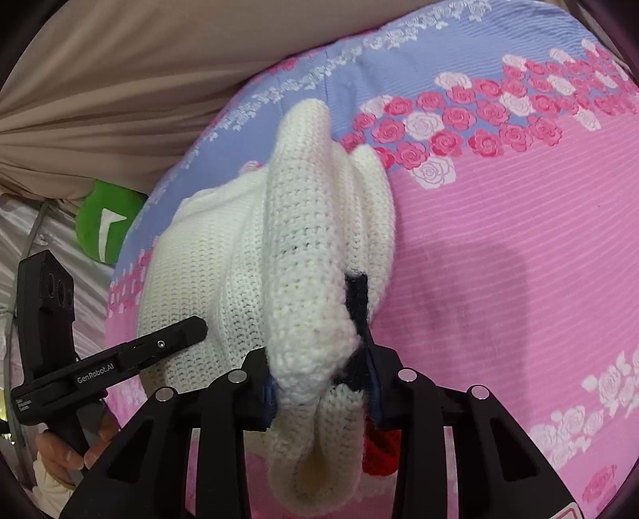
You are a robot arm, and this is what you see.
depth to the spot at <356, 210>: 0.13m
depth reading for the spot at <400, 390>: 0.07m
the spot at <152, 213> depth value: 0.45m
the spot at <164, 363> depth: 0.14m
measured depth of the spot at <449, 216>: 0.16m
camera range to the spot at <324, 305>: 0.09m
spatial distance the spot at <356, 210> to the spot at <152, 213>: 0.52m
